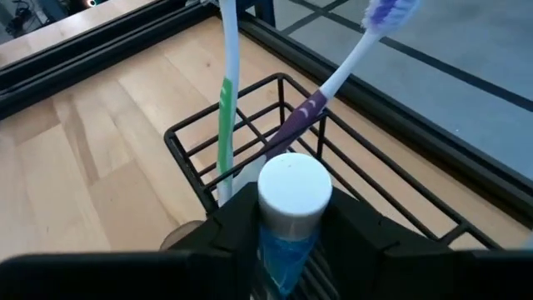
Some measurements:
- How far back from the lens is the white-capped teal tube located at (x=295, y=187)?
(1) 4.8 centimeters
(2) 8.5 centimeters
- 2
- Seen from my wrist camera, is the white-capped teal tube located at (x=295, y=187) above or below my line, and how far? (in centimetres)
- up 1.4 centimeters
